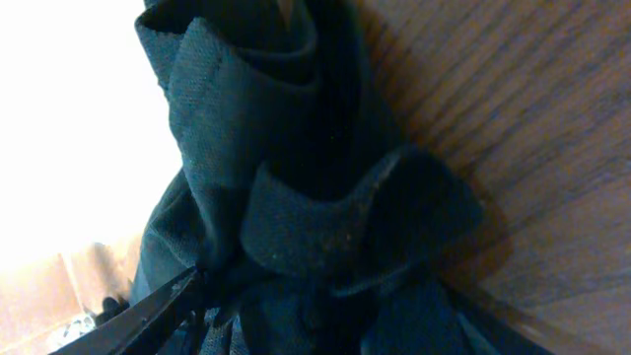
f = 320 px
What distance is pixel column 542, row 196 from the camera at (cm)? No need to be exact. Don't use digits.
seven centimetres
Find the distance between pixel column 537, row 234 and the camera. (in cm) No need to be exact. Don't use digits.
seven centimetres
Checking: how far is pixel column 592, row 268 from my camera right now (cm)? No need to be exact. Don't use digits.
six centimetres
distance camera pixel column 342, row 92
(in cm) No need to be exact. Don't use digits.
nine centimetres
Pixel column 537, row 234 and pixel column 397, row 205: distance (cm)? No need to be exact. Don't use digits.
three centimetres
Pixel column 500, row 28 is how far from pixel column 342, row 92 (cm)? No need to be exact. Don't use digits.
four centimetres
